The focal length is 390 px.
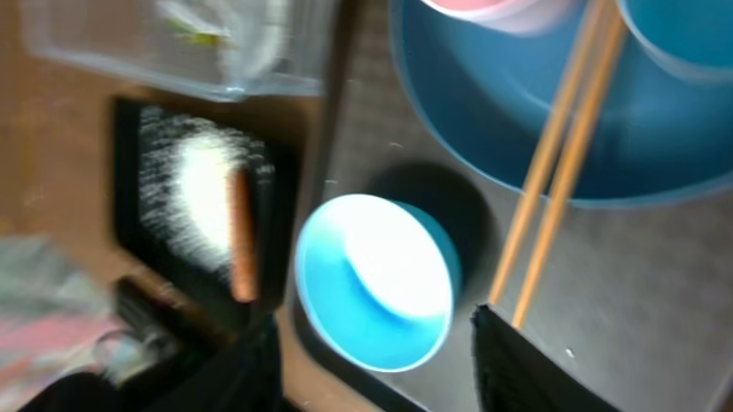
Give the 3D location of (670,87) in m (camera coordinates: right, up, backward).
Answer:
(0.150, 0.058, -0.190)

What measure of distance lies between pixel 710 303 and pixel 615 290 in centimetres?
4.1

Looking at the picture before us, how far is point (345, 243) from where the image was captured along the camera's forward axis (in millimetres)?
307

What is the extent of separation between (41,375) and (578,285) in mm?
1083

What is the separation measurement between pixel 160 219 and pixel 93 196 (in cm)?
17.8

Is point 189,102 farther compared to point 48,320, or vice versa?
point 48,320

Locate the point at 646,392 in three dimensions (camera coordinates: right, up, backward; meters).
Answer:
(0.157, -0.104, -0.218)

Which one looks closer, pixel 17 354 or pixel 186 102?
pixel 186 102

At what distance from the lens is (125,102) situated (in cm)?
48.2

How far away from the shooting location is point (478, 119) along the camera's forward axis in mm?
231

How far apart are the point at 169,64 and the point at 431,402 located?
0.42 meters

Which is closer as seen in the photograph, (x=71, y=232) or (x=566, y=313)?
(x=566, y=313)

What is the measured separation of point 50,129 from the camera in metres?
0.63

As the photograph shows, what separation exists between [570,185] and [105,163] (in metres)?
0.57

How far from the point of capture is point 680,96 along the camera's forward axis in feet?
0.62

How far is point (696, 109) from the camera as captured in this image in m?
0.18

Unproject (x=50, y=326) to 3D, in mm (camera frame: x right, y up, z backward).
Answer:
(-683, -262, -848)

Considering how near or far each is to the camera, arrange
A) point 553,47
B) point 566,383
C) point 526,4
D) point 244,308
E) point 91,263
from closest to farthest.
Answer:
point 566,383, point 526,4, point 553,47, point 244,308, point 91,263

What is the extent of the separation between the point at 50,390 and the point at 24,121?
1.761 feet

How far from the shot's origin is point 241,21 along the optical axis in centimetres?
29.0

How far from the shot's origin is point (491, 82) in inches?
9.31

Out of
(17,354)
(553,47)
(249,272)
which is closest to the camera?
(553,47)

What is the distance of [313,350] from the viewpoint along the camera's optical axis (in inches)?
14.09
